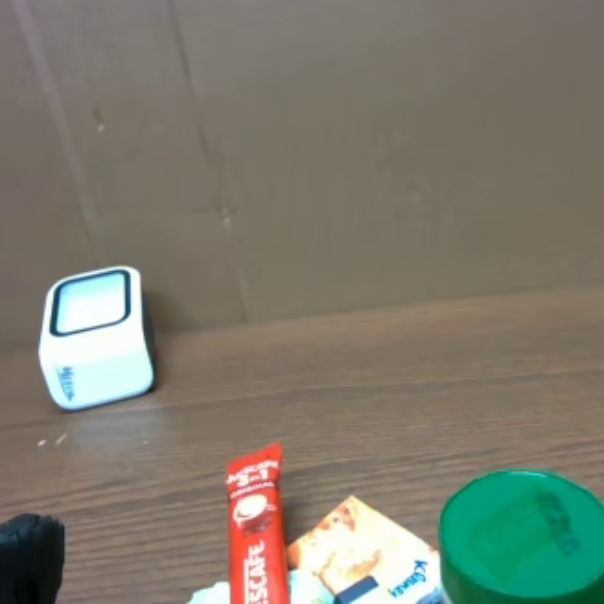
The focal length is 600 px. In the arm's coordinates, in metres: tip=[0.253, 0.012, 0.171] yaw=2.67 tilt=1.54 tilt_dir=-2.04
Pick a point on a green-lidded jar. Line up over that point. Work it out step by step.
Green-lidded jar: at (525, 527)
Where the gripper would land: below the picture
Error right in the picture ~ 0.051 m
Error up in the picture ~ 0.096 m
Picture right, in the arm's axes = (cos(yaw), sin(yaw)) = (cos(2.67), sin(2.67)) = (-0.891, 0.454)
Picture up, in the arm's axes = (-sin(yaw), cos(yaw)) = (-0.454, -0.891)
Move = error right * picture right + error up * picture up = 0.051 * (-0.891, 0.454) + 0.096 * (-0.454, -0.891) = (-0.089, -0.062) m
Target = tip + move = (0.253, 0.012) + (-0.089, -0.062) = (0.164, -0.050) m
Distance to move = sqrt((-0.089)**2 + (-0.062)**2) = 0.108 m
Lined up before moving (within 0.02 m)? 0.108 >= 0.02, so no
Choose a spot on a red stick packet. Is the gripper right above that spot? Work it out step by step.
Red stick packet: at (258, 580)
Where the gripper would land: below the picture
Error right in the picture ~ -0.063 m
Error up in the picture ~ 0.121 m
Picture right, in the arm's axes = (cos(yaw), sin(yaw)) = (cos(2.67), sin(2.67)) = (-0.891, 0.454)
Picture up, in the arm's axes = (-sin(yaw), cos(yaw)) = (-0.454, -0.891)
Move = error right * picture right + error up * picture up = -0.063 * (-0.891, 0.454) + 0.121 * (-0.454, -0.891) = (0.001, -0.136) m
Target = tip + move = (0.253, 0.012) + (0.001, -0.136) = (0.254, -0.124) m
Distance to move = sqrt(0.001**2 + (-0.136)**2) = 0.136 m
Lined up (within 0.02 m)? 0.136 >= 0.02, so no
